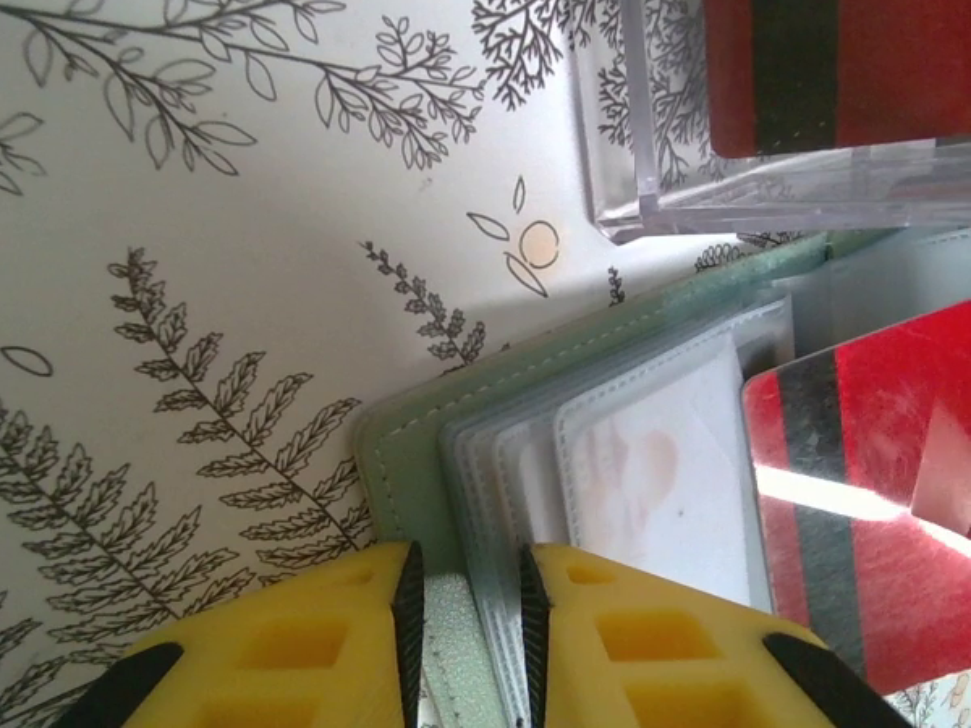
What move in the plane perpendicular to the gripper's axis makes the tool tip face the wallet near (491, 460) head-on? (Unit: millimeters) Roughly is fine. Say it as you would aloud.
three millimetres to the right, nineteen millimetres up
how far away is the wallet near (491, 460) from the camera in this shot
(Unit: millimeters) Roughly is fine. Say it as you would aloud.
eighty-eight millimetres
